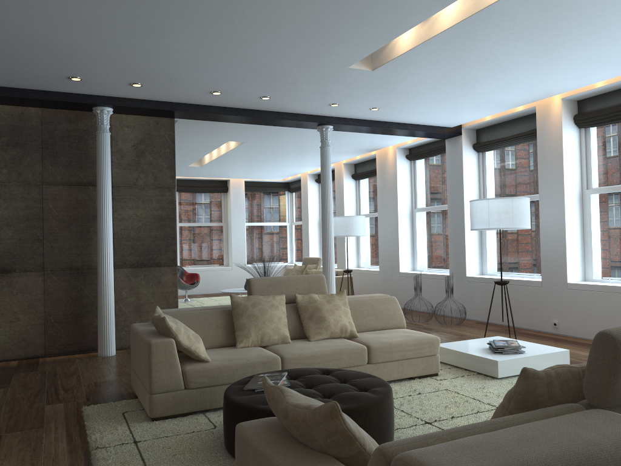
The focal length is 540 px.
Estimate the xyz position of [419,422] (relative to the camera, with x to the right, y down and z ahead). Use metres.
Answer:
(0.74, 1.28, 3.62)

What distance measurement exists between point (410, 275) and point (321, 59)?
5.48 meters

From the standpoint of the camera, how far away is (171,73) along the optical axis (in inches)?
214

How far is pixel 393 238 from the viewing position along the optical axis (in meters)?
10.2

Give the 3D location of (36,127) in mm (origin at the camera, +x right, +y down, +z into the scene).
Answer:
(-3181, -1229, 6247)

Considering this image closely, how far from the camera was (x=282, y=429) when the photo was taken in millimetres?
1903

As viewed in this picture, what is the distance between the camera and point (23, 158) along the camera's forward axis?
618 centimetres

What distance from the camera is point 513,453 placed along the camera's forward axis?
1.37 metres

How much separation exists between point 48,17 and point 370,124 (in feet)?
15.2

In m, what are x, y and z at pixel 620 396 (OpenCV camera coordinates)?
(1.01, 0.53, 1.75)

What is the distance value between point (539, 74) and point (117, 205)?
509 cm

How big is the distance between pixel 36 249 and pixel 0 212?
56 centimetres

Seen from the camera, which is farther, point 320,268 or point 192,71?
point 320,268

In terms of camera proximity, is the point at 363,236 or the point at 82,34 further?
the point at 363,236

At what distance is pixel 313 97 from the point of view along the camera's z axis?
21.3 ft

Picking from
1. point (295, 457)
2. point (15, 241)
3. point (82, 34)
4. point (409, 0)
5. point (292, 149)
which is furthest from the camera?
point (292, 149)

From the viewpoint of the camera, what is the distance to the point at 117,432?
141 inches

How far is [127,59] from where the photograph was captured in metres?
5.01

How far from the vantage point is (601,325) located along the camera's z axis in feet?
20.8

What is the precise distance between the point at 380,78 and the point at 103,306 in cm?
405

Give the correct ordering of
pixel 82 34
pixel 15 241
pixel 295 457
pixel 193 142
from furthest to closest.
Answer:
pixel 193 142 > pixel 15 241 > pixel 82 34 > pixel 295 457

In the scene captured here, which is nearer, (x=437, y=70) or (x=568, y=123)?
(x=437, y=70)

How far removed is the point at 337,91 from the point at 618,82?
3216 millimetres
